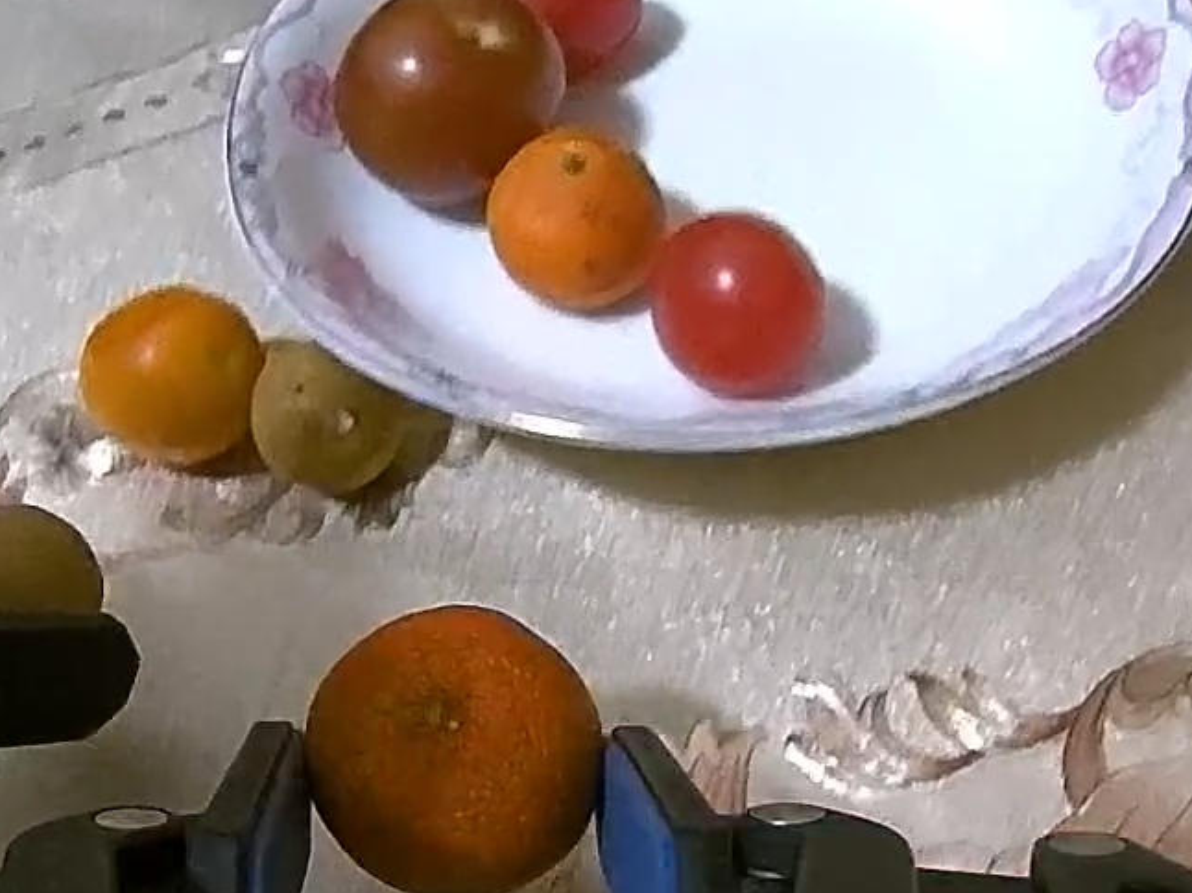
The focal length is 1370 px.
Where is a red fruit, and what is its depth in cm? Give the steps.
Pixel: (733, 296)
Edge pixels: (652, 306), (825, 306)
Apparent size = 825 − 652 = 173 px
True size ≈ 2.7 cm
Depth = focal length × true size / apparent size = 1370 × 2.7 / 173 = 21.4 cm
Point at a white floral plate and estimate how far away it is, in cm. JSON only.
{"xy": [908, 45], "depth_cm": 25.8}
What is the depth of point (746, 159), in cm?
25.1
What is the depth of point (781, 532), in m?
0.208
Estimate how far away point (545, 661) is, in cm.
13.7
